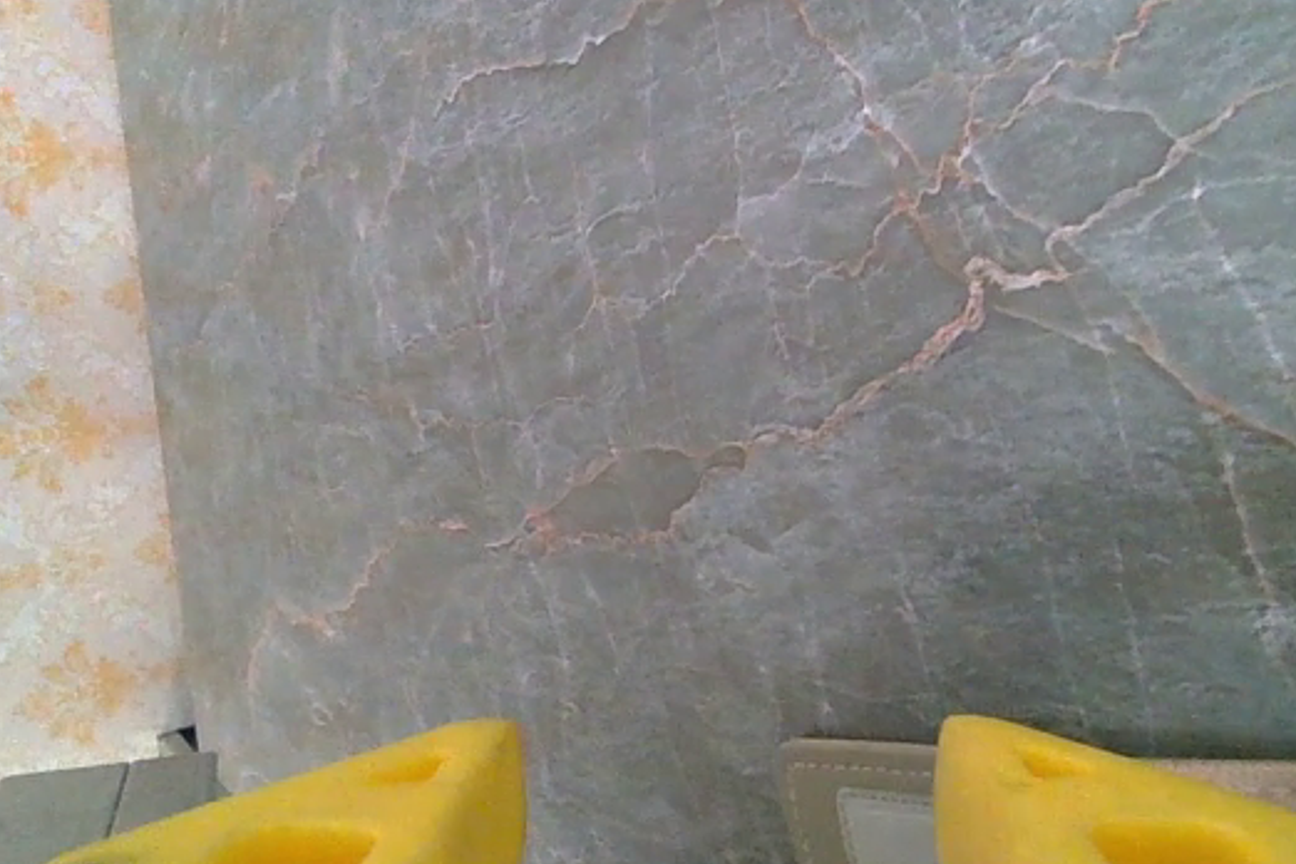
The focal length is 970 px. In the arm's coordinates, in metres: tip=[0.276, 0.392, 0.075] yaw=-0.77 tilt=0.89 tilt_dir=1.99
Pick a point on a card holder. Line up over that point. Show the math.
Card holder: at (875, 795)
Going straight down, the gripper lands at: (1037, 616)
Gap right in the picture ≈ -0.025 m
Gap up in the picture ≈ -0.037 m
Picture right, in the arm's axes = (cos(yaw), sin(yaw)) = (cos(-0.77), sin(-0.77)) = (0.718, -0.696)
Picture up, in the arm's axes = (-sin(yaw), cos(yaw)) = (0.696, 0.718)
Move = gap right × picture right + gap up × picture up = -0.025 × (0.718, -0.696) + (-0.037) × (0.696, 0.718) = (-0.044, -0.009) m
New position = tip + move = (0.276, 0.392) + (-0.044, -0.009) = (0.232, 0.383) m
Distance to move = √((-0.044)² + (-0.009)²) = 0.045 m
Lined up to begin with (within 0.02 m)? 0.045 ≥ 0.02, so no
